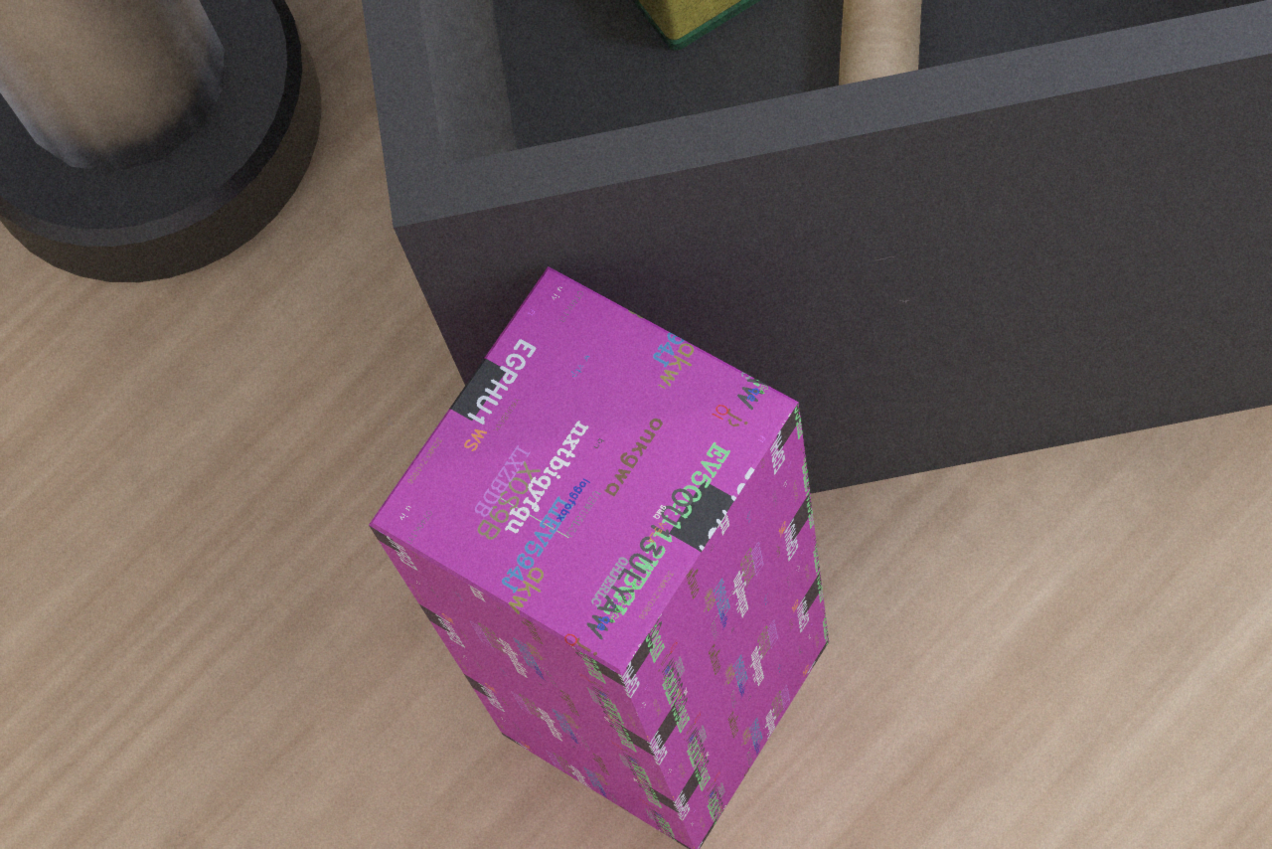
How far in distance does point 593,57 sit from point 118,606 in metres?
0.237

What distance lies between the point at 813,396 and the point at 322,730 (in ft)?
0.608

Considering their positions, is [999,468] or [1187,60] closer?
[1187,60]

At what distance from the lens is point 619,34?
0.805 metres

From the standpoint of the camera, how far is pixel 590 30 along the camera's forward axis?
807mm

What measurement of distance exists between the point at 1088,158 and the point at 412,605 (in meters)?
0.275

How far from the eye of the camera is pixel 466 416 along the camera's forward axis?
0.554 m

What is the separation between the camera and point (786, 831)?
702 mm

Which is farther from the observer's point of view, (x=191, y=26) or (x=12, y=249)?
(x=12, y=249)

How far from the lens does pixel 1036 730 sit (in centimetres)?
70.5

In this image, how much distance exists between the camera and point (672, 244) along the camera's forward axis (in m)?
0.570

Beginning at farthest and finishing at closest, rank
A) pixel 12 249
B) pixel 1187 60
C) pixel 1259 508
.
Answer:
pixel 12 249 > pixel 1259 508 > pixel 1187 60

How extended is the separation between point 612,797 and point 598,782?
12mm

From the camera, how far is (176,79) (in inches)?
29.34

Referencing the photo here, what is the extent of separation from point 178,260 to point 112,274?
2.3cm

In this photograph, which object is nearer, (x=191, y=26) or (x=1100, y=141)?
(x=1100, y=141)

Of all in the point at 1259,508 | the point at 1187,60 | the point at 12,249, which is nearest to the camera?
the point at 1187,60

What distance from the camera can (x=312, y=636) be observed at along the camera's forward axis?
0.741 meters

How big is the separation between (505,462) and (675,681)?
7.0 centimetres

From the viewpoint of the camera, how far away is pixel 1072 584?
72.0 centimetres

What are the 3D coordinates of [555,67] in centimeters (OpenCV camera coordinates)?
(-2.7, -11.9, 80.3)

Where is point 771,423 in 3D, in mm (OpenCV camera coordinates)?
(31, 0, 545)

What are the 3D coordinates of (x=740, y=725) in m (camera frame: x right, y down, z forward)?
(0.029, 0.083, 0.667)
